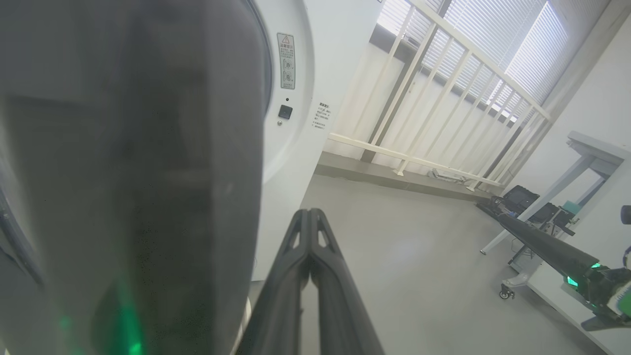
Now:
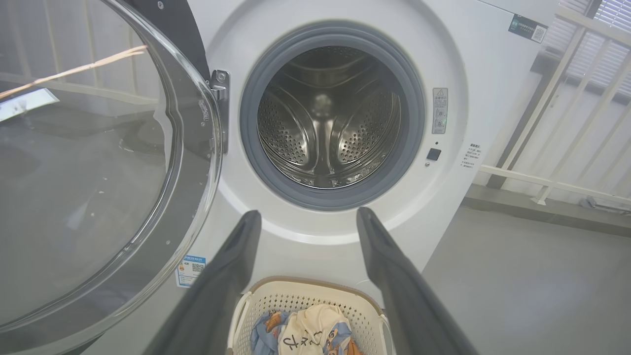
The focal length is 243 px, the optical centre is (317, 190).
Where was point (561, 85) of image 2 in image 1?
[417, 74]
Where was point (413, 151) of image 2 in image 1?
[264, 106]
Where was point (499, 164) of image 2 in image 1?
[369, 141]
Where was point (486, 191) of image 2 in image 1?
[360, 164]
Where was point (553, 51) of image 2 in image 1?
[413, 42]
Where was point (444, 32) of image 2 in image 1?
out of view
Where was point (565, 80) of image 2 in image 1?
[420, 69]
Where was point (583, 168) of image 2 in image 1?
[429, 146]
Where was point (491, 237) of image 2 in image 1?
[360, 203]
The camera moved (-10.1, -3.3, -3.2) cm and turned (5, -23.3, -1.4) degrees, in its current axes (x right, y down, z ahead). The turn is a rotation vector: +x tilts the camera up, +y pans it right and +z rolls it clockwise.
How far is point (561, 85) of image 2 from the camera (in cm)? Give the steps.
Same point in image 1: (417, 74)
Lens distortion: too large to triangulate
Estimated depth ≈ 125.0 cm
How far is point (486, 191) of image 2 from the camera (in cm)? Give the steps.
Same point in image 1: (360, 164)
Lens distortion: small
Without the rotation = (360, 164) rotated by (-5, 23.3, 1.4) degrees = (477, 186)
Parallax in x = 477 − 486 = -9 px, too small to triangulate
Estimated depth ≈ 158.3 cm
